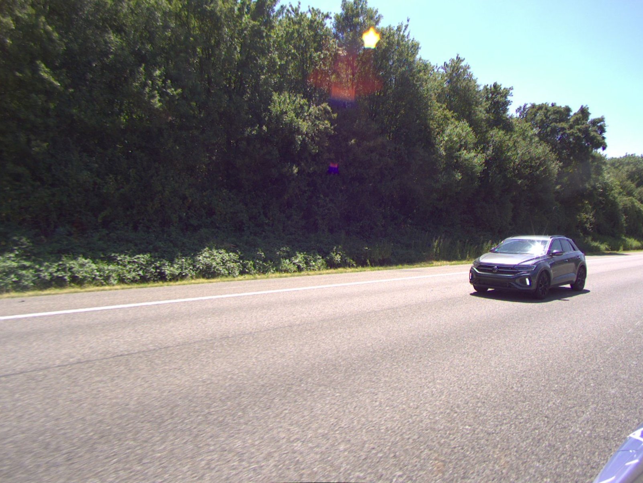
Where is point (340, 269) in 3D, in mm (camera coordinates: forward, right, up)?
(16907, 786, -1120)

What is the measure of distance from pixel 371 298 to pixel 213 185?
42.9ft

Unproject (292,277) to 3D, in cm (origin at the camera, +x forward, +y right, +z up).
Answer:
(1424, -102, -122)

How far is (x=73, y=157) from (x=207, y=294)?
346 inches

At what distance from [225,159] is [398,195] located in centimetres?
1422

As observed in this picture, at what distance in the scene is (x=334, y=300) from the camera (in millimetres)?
9162

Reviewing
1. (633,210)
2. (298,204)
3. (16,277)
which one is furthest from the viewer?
(633,210)

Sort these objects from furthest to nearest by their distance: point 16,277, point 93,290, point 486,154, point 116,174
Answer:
point 486,154
point 116,174
point 16,277
point 93,290

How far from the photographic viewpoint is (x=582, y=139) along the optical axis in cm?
4202

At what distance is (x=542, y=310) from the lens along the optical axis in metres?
8.07

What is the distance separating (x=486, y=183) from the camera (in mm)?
34247

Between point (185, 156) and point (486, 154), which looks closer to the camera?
point (185, 156)

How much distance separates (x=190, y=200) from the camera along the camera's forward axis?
18.3m

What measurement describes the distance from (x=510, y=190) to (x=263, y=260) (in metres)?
27.8

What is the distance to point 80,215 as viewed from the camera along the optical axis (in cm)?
1465

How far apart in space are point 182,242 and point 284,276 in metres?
4.57

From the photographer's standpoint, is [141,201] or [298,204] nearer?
[141,201]

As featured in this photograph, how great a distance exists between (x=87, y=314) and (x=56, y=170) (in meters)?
9.51

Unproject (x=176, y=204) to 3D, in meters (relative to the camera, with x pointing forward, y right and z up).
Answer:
(17.41, -6.33, 1.56)

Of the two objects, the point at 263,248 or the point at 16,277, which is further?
the point at 263,248

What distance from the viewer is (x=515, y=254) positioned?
10.4 meters

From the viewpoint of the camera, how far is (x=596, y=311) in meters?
8.02

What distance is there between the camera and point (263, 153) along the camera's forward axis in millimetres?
22199
